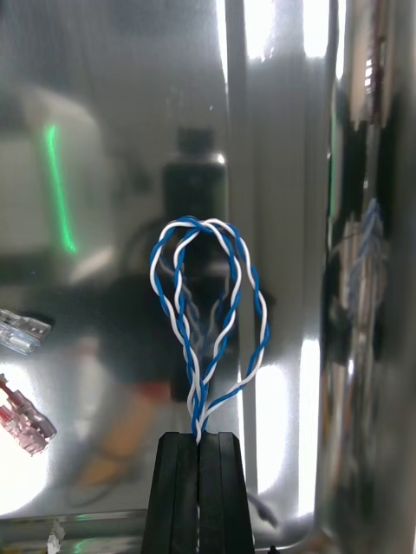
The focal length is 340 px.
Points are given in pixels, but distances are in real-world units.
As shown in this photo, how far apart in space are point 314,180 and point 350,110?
21 millimetres

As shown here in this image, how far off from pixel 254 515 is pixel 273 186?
12.8 centimetres

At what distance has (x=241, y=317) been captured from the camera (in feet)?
0.371

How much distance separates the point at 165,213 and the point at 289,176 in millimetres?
39

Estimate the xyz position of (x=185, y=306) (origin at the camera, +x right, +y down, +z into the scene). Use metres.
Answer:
(-0.005, 0.010, 0.112)

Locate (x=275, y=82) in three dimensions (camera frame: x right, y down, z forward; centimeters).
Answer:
(2.1, -5.4, 9.4)

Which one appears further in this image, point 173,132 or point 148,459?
point 148,459

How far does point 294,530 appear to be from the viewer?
0.455 ft

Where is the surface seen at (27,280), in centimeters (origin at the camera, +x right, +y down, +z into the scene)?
(-5.5, 0.1, 10.9)

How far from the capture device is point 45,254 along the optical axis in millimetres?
107

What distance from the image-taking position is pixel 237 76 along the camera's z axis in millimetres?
94

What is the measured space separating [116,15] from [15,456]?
149 millimetres

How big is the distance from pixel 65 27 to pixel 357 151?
0.286 feet

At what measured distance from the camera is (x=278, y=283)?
11.0 centimetres

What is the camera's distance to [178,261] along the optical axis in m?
0.107

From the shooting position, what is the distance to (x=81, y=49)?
0.301 feet

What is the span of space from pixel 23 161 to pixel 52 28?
0.118 ft

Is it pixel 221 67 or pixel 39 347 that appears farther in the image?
pixel 39 347

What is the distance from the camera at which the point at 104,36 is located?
0.091 meters

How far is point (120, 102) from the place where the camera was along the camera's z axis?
0.095 metres

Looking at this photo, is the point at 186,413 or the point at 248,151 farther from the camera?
the point at 186,413
